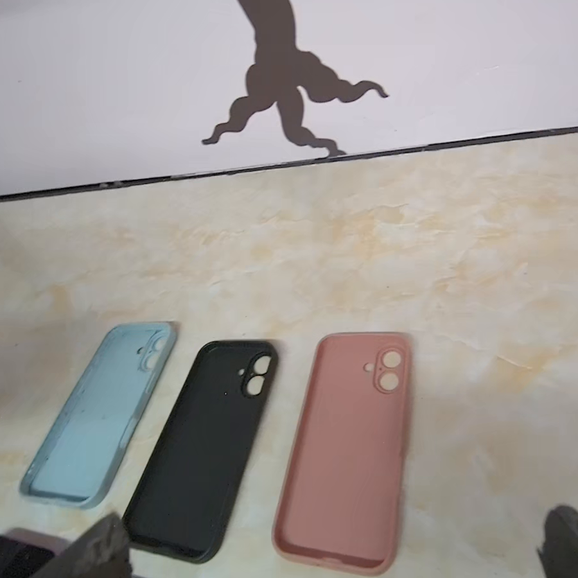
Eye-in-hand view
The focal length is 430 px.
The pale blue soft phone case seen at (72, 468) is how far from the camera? 33.2 centimeters.
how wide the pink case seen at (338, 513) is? 7.5 centimeters.
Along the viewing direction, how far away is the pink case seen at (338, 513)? 26.5 centimeters.
